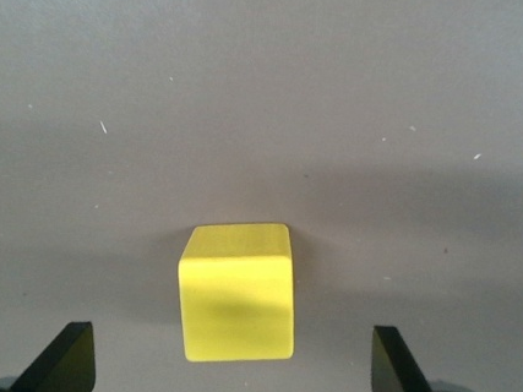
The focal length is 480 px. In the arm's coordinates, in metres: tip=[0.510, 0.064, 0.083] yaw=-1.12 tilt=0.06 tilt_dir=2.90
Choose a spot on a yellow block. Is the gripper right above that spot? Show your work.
Yellow block: at (234, 266)
Spot straight below the gripper: (246, 288)
Error right in the picture ≈ -0.004 m
Error up in the picture ≈ 0.010 m
Picture right, in the arm's axes = (cos(yaw), sin(yaw)) = (cos(-1.12), sin(-1.12)) = (0.436, -0.900)
Picture up, in the arm's axes = (-sin(yaw), cos(yaw)) = (0.900, 0.436)
Move = error right × picture right + error up × picture up = -0.004 × (0.436, -0.900) + 0.010 × (0.900, 0.436) = (0.007, 0.008) m
New position = tip + move = (0.510, 0.064) + (0.007, 0.008) = (0.517, 0.072) m
Length of the move = √(0.007² + 0.008²) = 0.011 m
Lined up (within 0.02 m)? 0.011 < 0.02, so yes
